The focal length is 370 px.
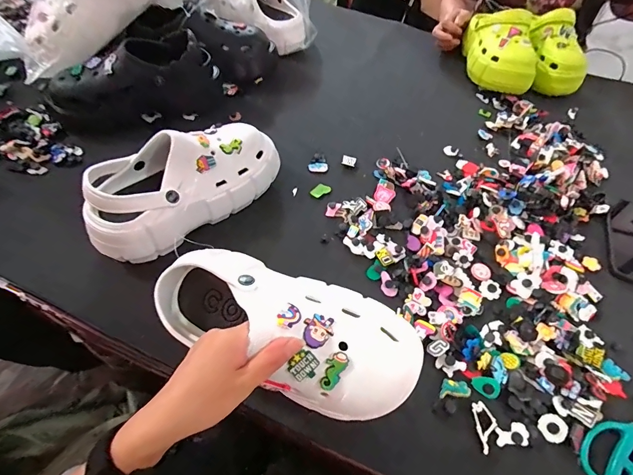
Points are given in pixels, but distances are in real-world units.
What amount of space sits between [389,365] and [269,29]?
70.7 centimetres

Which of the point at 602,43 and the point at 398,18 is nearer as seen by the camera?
the point at 398,18

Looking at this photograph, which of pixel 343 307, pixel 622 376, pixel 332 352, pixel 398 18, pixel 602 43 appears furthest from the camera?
pixel 602 43

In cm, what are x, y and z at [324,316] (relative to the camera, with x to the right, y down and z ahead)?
(0.7, 7.0, 32.5)

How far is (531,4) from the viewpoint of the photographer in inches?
38.72

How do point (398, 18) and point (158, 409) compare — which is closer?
point (158, 409)

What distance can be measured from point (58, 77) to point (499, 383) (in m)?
0.756

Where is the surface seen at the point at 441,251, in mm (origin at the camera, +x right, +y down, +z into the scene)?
(177, 21, 516)

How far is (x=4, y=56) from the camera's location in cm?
74.5

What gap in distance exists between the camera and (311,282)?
38.5 centimetres

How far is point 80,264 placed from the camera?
78.7cm

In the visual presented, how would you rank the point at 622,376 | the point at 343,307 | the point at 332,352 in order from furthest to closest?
1. the point at 622,376
2. the point at 343,307
3. the point at 332,352

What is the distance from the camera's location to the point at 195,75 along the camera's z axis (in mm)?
640

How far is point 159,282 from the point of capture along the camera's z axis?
35.6cm

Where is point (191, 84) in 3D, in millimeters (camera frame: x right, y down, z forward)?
(-212, -260, 642)

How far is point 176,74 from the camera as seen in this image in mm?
620

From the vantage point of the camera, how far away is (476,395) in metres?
0.400

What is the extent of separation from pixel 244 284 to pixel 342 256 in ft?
0.636

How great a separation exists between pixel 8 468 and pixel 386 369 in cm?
104.5

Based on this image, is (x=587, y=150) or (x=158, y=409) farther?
(x=587, y=150)

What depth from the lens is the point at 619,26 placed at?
2023 mm

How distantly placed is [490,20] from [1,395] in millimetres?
1720

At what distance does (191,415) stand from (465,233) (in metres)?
0.429
